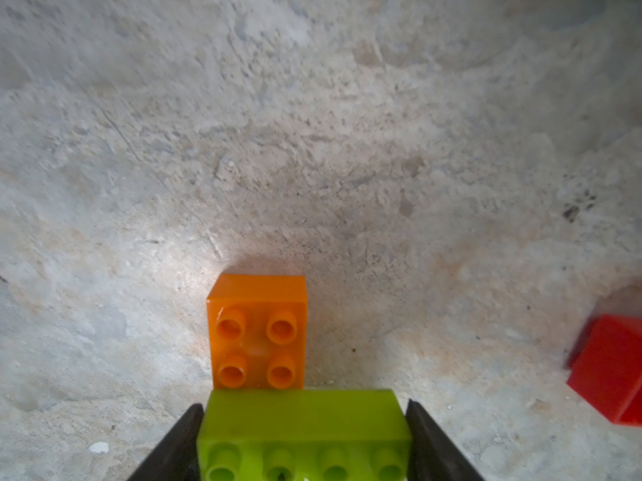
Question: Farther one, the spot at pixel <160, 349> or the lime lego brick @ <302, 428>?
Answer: the spot at pixel <160, 349>

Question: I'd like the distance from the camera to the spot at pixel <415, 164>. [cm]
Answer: about 10.0 cm

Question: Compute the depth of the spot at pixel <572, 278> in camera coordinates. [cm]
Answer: about 11.6 cm

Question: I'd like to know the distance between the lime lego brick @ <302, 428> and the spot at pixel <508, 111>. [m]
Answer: about 0.110 m

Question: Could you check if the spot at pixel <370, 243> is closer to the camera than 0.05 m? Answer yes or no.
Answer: no

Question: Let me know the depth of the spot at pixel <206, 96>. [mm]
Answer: about 87 mm

